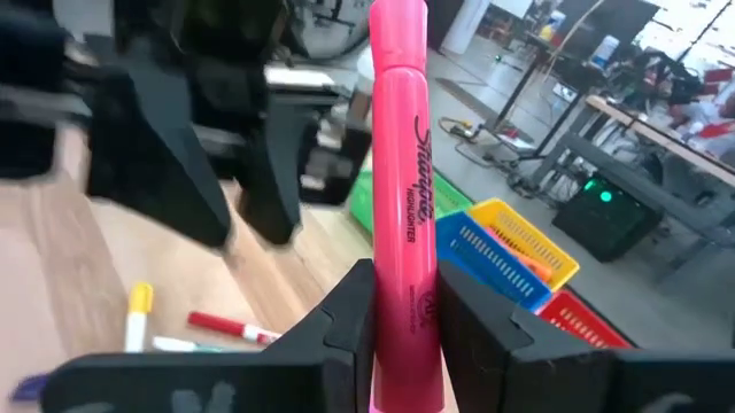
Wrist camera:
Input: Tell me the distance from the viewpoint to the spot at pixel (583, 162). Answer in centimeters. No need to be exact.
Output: 291 cm
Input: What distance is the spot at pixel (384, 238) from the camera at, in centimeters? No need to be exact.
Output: 10 cm
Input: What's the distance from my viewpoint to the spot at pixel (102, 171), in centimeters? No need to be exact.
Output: 15 cm
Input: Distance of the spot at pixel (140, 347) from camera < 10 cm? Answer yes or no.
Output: No
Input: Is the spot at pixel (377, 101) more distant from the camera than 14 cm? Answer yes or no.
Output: No
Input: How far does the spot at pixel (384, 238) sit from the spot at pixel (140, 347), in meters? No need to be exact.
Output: 0.26 m
